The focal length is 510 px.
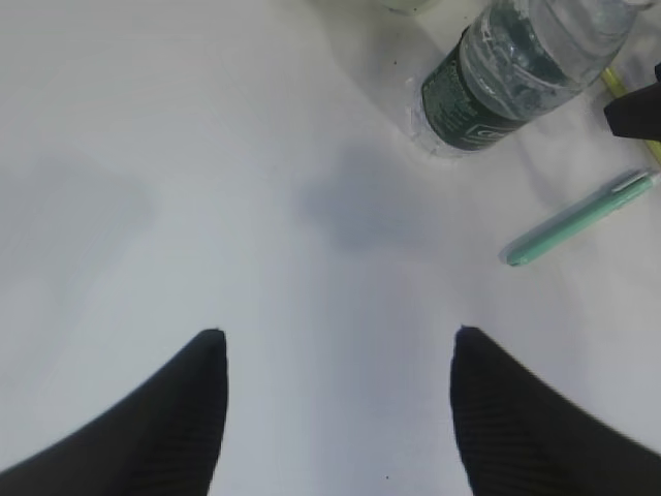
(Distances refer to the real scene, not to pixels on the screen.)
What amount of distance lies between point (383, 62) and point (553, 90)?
5.29 inches

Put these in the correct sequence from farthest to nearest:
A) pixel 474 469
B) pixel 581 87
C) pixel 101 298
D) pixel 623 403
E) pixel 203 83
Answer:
pixel 623 403 > pixel 203 83 > pixel 101 298 > pixel 581 87 > pixel 474 469

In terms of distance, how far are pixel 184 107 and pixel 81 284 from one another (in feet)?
0.388

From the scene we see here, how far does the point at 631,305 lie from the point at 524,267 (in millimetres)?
81

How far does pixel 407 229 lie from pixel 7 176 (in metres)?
0.234

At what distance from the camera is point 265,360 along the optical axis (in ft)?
0.977

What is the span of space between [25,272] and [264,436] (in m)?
0.161

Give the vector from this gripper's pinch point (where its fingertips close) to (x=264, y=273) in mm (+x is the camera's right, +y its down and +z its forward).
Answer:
(-42, -6, 184)

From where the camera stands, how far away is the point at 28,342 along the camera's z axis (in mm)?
276

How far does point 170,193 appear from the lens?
0.300 metres

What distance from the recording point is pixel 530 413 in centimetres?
8.2

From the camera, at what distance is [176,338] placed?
0.290 meters

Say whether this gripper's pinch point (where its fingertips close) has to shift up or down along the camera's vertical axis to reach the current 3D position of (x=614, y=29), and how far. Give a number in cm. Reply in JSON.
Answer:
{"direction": "up", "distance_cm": 11.4}

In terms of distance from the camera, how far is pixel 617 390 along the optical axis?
33.6 cm

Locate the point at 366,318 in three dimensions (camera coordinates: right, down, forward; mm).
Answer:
(22, 54, 312)

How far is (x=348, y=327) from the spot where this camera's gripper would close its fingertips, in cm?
19.1

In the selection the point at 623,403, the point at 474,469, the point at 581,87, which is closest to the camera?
the point at 474,469

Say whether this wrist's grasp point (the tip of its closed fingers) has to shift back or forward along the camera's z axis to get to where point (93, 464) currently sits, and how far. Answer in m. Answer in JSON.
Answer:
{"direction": "back", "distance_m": 0.053}

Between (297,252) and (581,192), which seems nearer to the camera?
(297,252)

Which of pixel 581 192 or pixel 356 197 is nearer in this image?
pixel 356 197

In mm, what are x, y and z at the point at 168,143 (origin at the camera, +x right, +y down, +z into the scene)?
(-97, -53, 304)

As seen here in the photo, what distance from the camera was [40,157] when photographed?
0.950ft

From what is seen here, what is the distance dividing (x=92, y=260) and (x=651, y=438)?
1.207 feet

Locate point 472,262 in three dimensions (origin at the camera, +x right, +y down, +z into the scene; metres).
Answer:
(0.092, 0.021, 0.329)

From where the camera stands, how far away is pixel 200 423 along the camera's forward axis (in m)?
0.099

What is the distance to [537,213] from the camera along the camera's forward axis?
34.3 cm
